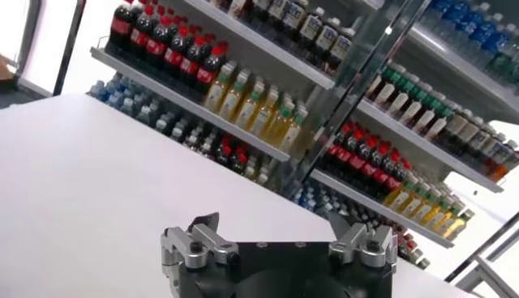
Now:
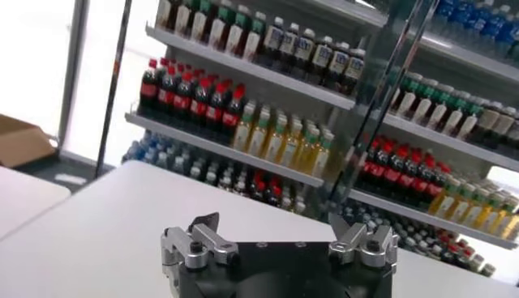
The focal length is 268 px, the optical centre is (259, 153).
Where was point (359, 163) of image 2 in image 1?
[326, 145]
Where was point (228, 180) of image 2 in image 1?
[194, 139]
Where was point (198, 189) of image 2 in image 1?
[148, 135]
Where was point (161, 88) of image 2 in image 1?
[135, 28]
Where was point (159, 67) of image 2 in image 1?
[136, 4]
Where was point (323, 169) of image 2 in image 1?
[292, 145]
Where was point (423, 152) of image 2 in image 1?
[391, 146]
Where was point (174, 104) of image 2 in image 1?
[147, 47]
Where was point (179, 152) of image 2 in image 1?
[147, 102]
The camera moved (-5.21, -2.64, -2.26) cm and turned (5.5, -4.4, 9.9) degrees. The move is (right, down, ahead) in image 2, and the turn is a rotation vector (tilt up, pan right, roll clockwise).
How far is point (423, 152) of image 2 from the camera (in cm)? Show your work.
In image 1: (391, 146)
Lens distortion: small
Without the rotation = (391, 146) rotated by (-5.5, 4.4, -9.9) degrees = (416, 147)
Shift in x = 416 - 423 = -7 px, too small to triangulate
Depth by eye ≈ 148.1 cm
